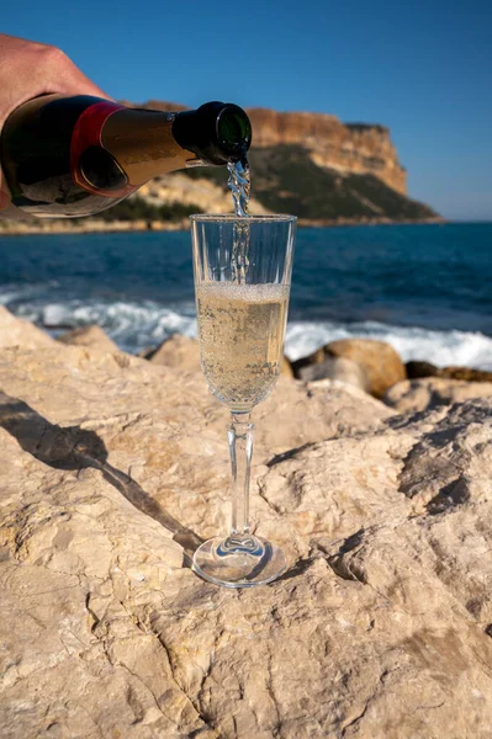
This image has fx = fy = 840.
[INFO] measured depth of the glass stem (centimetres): 53.2
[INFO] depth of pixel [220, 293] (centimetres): 50.5
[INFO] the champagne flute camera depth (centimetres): 51.4
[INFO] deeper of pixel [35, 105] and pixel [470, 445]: pixel [470, 445]
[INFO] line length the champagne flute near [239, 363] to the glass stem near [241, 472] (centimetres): 7.1
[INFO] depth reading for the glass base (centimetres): 52.9
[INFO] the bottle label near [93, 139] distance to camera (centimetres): 53.1
